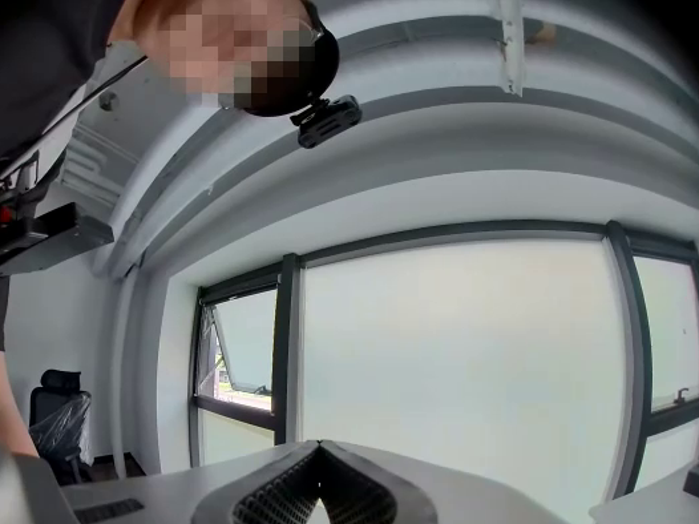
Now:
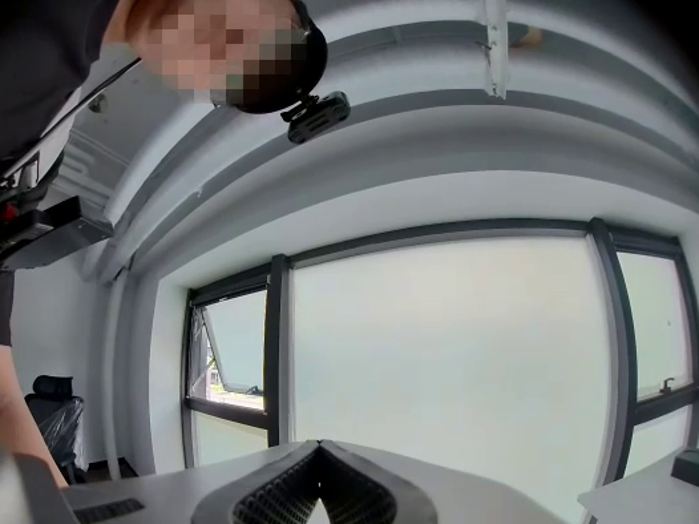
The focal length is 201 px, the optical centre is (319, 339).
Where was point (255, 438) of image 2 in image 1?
[262, 438]
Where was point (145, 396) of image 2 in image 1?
[153, 393]
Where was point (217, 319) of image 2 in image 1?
[226, 318]
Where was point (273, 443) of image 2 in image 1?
[278, 443]
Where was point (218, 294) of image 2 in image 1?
[228, 293]
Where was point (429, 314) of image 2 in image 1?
[443, 316]
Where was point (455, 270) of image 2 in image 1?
[469, 272]
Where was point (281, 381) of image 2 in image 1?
[289, 381]
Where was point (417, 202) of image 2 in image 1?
[432, 201]
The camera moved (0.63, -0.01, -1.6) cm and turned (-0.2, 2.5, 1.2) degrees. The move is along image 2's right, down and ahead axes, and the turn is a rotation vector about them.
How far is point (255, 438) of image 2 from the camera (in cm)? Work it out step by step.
Same point in image 1: (262, 438)
Lens distortion: too large to triangulate
Depth ≈ 105.7 cm
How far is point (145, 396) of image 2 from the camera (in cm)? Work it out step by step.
Same point in image 1: (153, 393)
Lens distortion: too large to triangulate
Depth ≈ 112.0 cm
